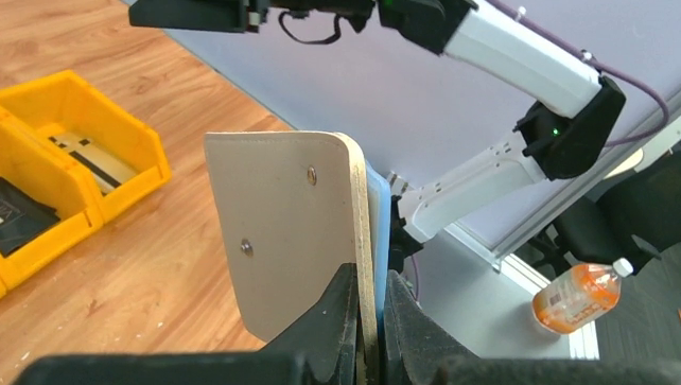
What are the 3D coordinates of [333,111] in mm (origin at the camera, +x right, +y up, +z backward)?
(-12, 165, -960)

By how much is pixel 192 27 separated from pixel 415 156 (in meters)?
0.659

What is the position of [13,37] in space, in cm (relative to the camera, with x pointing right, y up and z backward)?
(-48.3, 22.8, -72.1)

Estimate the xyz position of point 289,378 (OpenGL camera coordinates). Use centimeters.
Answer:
(-0.4, -1.5, -3.7)

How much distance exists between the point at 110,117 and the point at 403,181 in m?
0.574

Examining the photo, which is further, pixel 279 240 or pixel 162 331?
pixel 162 331

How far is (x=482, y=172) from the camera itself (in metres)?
0.593

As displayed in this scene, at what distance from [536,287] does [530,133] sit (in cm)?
56.0

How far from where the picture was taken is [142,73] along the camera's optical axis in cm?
80.9

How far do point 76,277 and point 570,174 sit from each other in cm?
58.3

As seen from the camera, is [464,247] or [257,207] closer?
[257,207]

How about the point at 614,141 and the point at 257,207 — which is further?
the point at 614,141

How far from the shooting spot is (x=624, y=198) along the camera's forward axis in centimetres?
243.1

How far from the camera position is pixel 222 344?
0.555 metres

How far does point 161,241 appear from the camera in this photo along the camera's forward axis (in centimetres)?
61.0

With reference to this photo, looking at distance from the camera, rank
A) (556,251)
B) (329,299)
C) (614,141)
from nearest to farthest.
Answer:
(329,299) → (614,141) → (556,251)

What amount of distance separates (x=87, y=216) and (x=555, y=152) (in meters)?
0.536

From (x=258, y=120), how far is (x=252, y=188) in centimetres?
73.4

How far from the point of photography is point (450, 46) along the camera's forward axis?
0.430 meters

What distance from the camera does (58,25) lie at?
786mm

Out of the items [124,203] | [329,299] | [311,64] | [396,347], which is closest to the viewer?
[396,347]

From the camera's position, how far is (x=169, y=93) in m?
0.808

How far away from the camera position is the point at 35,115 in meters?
0.607
